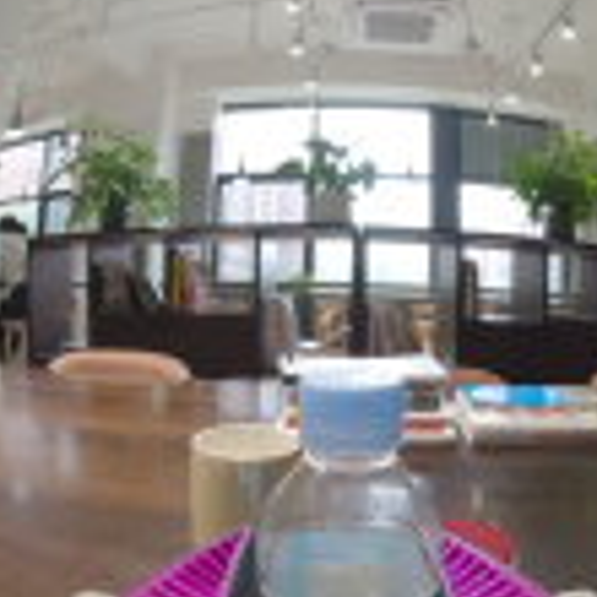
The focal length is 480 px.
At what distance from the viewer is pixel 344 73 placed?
19.526ft

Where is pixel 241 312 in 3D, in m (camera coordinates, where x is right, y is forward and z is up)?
(-0.219, 1.815, -0.049)

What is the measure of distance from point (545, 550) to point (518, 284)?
1.894 meters

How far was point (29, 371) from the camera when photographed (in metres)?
1.034

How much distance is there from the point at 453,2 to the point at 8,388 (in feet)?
12.293

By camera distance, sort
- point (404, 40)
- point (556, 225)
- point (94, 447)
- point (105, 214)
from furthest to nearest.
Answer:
1. point (404, 40)
2. point (105, 214)
3. point (556, 225)
4. point (94, 447)

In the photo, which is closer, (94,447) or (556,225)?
(94,447)

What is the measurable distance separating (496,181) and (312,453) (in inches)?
265.56

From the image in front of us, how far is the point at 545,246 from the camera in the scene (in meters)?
1.750

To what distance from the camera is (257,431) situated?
1.189 ft

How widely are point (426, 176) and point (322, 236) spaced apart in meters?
4.790

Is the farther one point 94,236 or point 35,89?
point 35,89

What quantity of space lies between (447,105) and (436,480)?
264.39 inches

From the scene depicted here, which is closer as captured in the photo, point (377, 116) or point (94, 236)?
point (94, 236)

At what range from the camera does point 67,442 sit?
553 millimetres

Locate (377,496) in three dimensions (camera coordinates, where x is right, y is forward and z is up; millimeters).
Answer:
(23, 129, -58)

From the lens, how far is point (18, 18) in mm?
2754

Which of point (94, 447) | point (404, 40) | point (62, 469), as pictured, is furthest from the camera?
point (404, 40)

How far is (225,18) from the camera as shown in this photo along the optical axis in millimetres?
5050

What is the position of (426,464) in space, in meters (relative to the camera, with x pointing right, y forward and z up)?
(0.147, 0.512, -0.190)

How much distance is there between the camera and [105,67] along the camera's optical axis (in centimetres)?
601.2

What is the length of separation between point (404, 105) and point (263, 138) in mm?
2053

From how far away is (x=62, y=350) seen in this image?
2068 mm
